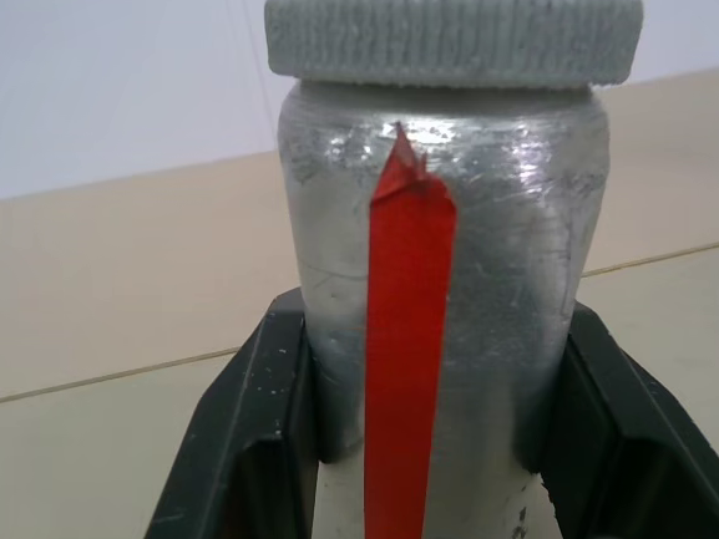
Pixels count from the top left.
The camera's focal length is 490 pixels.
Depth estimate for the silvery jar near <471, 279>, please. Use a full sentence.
From the lens, the silvery jar near <471, 279> is about 0.058 metres away.

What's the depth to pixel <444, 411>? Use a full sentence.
The distance from the camera to pixel <444, 411> is 0.064 metres.

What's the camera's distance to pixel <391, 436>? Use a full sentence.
Looking through the camera, pixel <391, 436> is about 0.064 metres away.

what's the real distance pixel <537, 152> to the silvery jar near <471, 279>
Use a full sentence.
The estimated distance from the silvery jar near <471, 279> to pixel <537, 152> is 0.017 metres.

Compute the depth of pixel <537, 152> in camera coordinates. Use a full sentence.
Pixel <537, 152> lies at roughly 0.056 metres from the camera.

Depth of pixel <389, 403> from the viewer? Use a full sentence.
Pixel <389, 403> sits 0.062 metres from the camera.

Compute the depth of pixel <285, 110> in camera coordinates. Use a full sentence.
The estimated depth of pixel <285, 110> from the camera is 0.064 metres.

